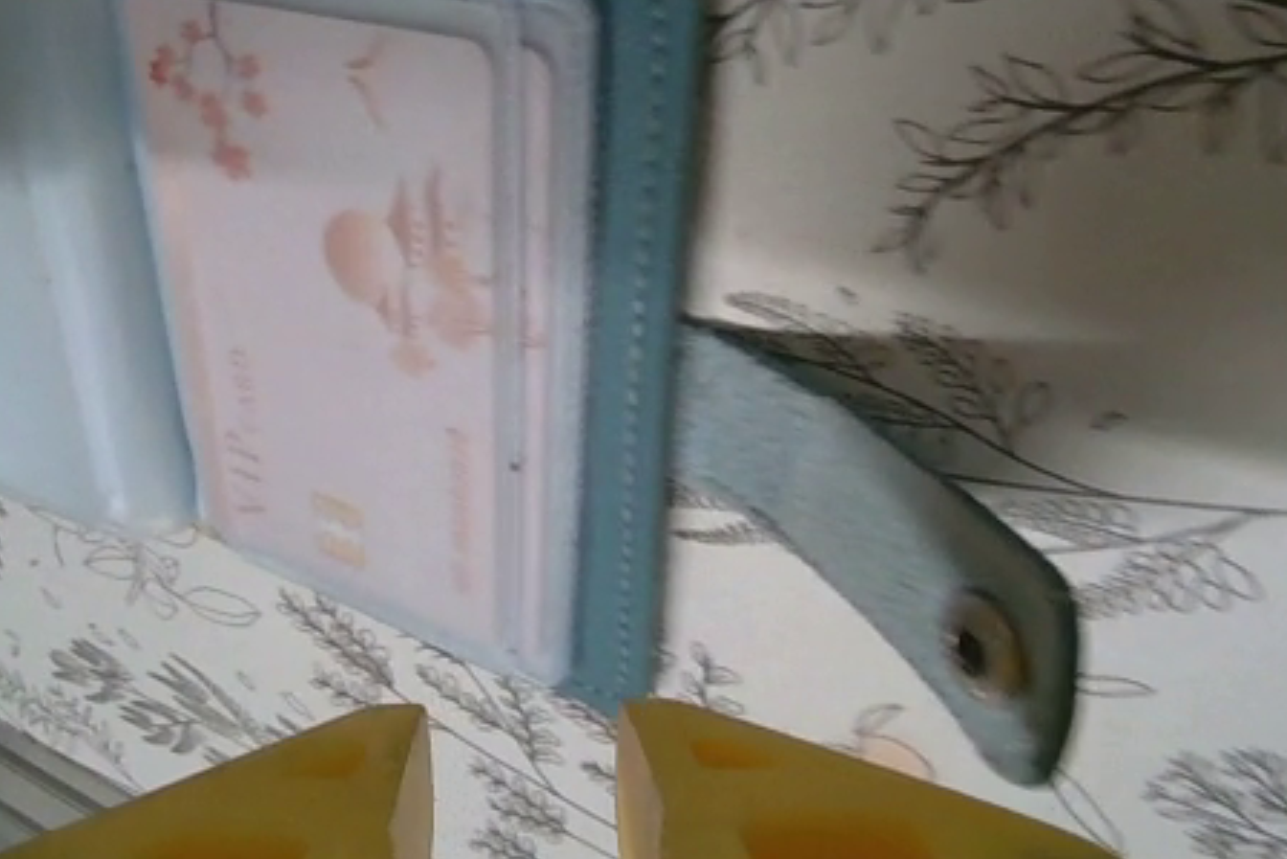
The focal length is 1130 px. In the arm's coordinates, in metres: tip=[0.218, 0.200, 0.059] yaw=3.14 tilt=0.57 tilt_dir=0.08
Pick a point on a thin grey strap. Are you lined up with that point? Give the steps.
Thin grey strap: at (966, 599)
Where the gripper would land: (748, 460)
Offset right in the picture ≈ 0.027 m
Offset up in the picture ≈ 0.001 m
Picture right, in the arm's axes = (cos(yaw), sin(yaw)) = (cos(3.14), sin(3.14)) = (-1.000, 0.002)
Picture up, in the arm's axes = (-sin(yaw), cos(yaw)) = (-0.002, -1.000)
Move = offset right × picture right + offset up × picture up = 0.027 × (-1.000, 0.002) + 0.001 × (-0.002, -1.000) = (-0.027, -0.001) m
Target = tip + move = (0.218, 0.200) + (-0.027, -0.001) = (0.191, 0.199) m
Distance to move = √((-0.027)² + (-0.001)²) = 0.027 m
Lined up (within 0.02 m)? 0.027 ≥ 0.02, so no
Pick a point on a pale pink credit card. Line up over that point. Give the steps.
Pale pink credit card: at (320, 150)
Where the gripper would land: (748, 460)
Offset right in the picture ≈ -0.053 m
Offset up in the picture ≈ 0.031 m
Picture right, in the arm's axes = (cos(yaw), sin(yaw)) = (cos(3.14), sin(3.14)) = (-1.000, 0.002)
Picture up, in the arm's axes = (-sin(yaw), cos(yaw)) = (-0.002, -1.000)
Move = offset right × picture right + offset up × picture up = -0.053 × (-1.000, 0.002) + 0.031 × (-0.002, -1.000) = (0.053, -0.031) m
Target = tip + move = (0.218, 0.200) + (0.053, -0.031) = (0.271, 0.169) m
Distance to move = √(0.053² + (-0.031)²) = 0.061 m
Lined up to begin with (within 0.02 m)? 0.061 ≥ 0.02, so no
